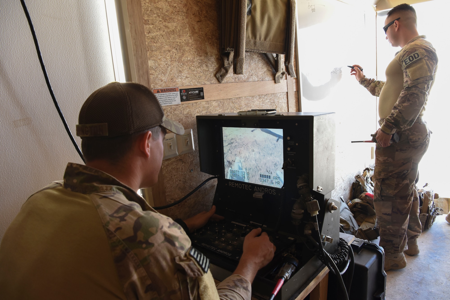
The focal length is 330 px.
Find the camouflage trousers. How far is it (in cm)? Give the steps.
Pixel: (399, 187)
Endpoints: (391, 252), (406, 129)
Size in the image = sqrt((406 - 391)^2 + (252 - 129)^2) = 124 px
Physical size: about 75.5 cm
Distance from the camera = focal length * physical size / size in the image = 330 * 75.5 / 124 = 200.9 cm
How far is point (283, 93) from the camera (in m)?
2.003
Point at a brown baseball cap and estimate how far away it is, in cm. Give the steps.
Pixel: (122, 112)
Endpoints: (79, 114), (181, 124)
Size in the image = sqrt((181 - 79)^2 + (124 - 114)^2) = 102 px
Physical size: about 25.6 cm
Distance from the camera = focal length * physical size / size in the image = 330 * 25.6 / 102 = 82.8 cm
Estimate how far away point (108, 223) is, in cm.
70.8
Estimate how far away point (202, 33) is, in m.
1.506
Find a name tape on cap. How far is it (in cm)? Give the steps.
Pixel: (92, 130)
Endpoints: (76, 130), (107, 129)
Size in the image = sqrt((107 - 76)^2 + (130 - 129)^2) = 31 px
Physical size: about 7.6 cm
Distance from the camera = focal length * physical size / size in the image = 330 * 7.6 / 31 = 80.9 cm
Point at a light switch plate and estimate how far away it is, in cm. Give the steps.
Pixel: (170, 146)
Endpoints: (169, 158), (170, 132)
Size in the image = sqrt((170 - 169)^2 + (158 - 132)^2) = 26 px
Physical size: about 10.8 cm
Distance from the camera = focal length * physical size / size in the image = 330 * 10.8 / 26 = 137.1 cm
